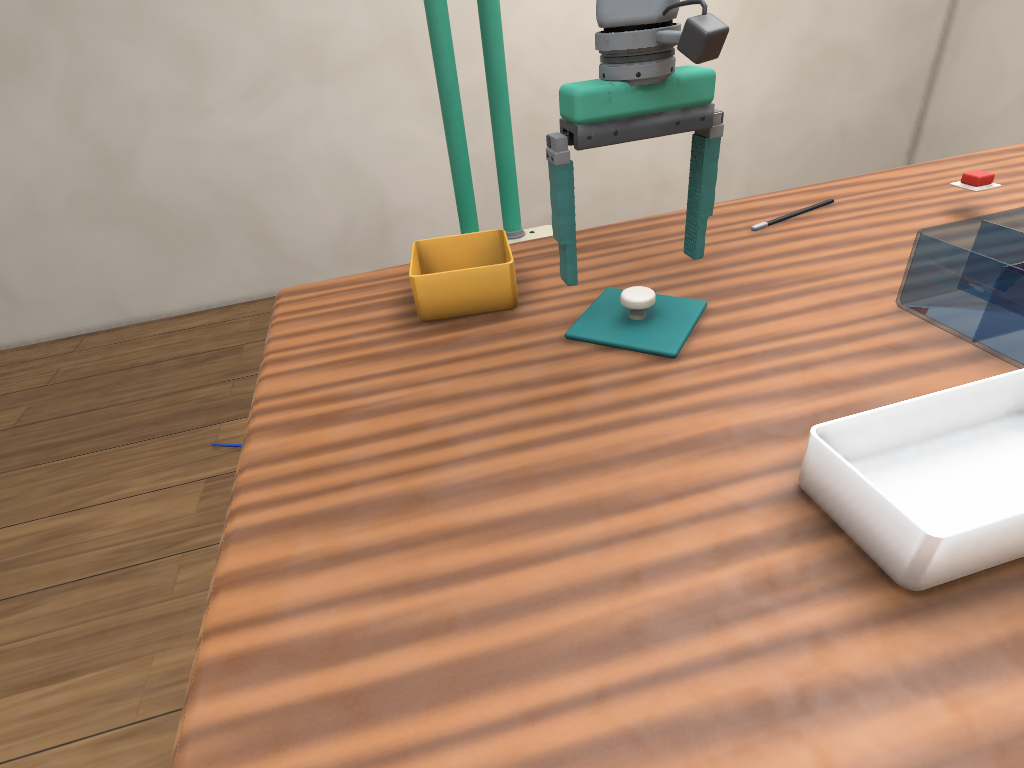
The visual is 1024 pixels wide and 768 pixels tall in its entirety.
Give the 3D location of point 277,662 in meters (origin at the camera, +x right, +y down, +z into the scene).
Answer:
(-0.136, 0.162, 0.325)

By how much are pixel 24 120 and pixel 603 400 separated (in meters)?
2.71

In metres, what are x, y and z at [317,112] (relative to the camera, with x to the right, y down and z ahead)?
(-0.815, -1.138, 2.341)

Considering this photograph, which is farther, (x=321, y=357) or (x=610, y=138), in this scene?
(x=321, y=357)

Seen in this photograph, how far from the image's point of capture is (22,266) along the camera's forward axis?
236.4cm

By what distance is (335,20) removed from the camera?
2192mm

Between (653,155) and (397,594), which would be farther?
(653,155)

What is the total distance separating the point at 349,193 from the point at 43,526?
1.70 meters

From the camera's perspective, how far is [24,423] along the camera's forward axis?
1986 millimetres

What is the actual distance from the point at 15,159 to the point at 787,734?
2.99 m

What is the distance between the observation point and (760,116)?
2.85 metres

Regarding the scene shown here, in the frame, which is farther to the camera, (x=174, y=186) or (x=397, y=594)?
(x=174, y=186)

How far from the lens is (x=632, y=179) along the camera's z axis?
2848mm

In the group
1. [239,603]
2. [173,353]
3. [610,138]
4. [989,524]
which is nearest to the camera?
[989,524]

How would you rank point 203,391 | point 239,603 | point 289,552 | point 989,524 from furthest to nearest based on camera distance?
point 203,391 → point 289,552 → point 239,603 → point 989,524

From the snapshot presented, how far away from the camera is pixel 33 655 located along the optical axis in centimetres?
120.6

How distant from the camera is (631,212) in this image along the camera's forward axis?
2943 millimetres

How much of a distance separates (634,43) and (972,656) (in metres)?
0.46

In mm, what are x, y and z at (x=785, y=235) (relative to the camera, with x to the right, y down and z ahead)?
(372, -202, 760)

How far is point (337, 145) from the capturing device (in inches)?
95.48

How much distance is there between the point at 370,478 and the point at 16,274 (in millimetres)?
2825

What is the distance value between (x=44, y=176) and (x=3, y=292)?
1.866 feet

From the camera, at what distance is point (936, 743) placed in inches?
10.13
